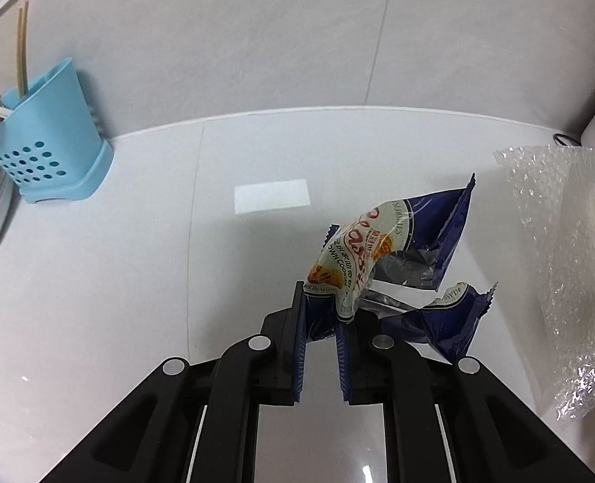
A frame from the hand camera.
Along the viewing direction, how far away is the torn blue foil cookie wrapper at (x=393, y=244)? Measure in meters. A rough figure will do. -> 0.10 meters.
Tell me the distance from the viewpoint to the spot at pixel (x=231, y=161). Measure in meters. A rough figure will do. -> 0.26 meters.
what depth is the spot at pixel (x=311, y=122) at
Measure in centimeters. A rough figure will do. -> 29 centimeters.
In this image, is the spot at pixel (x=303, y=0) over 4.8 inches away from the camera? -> Yes.
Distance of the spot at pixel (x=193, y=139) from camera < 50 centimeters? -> Yes.
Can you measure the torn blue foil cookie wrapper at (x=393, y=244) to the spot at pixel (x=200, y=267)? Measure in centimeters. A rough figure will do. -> 15 centimeters.
